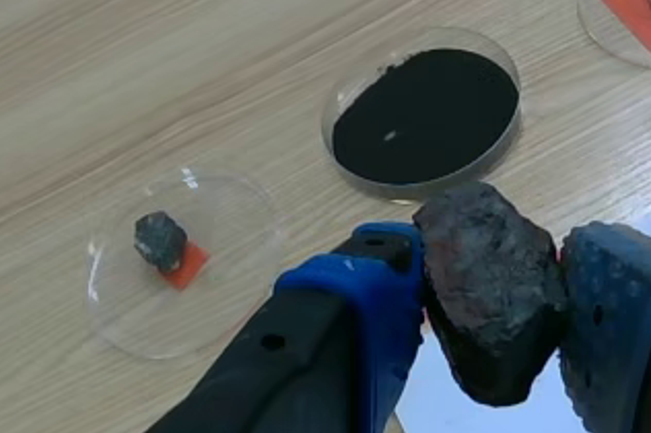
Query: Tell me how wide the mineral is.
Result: 0.8 inches
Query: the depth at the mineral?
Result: 4.5 inches
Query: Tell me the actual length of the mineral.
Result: 1.3 inches
